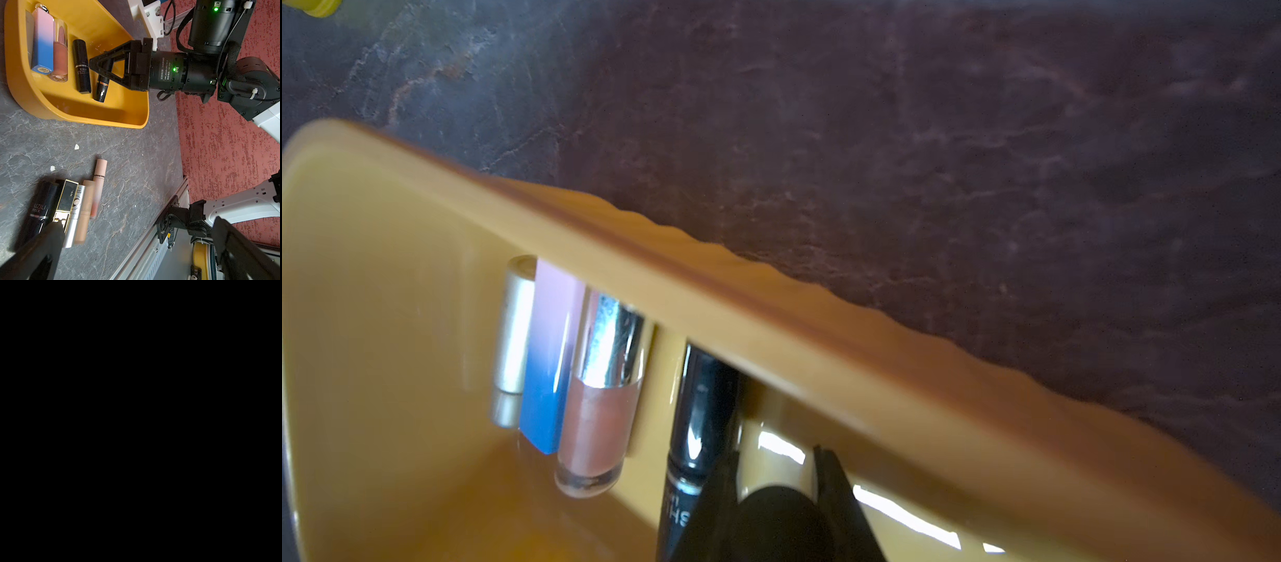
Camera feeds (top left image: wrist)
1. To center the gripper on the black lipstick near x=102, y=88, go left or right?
left
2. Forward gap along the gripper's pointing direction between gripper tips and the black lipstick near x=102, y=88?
22.7 cm
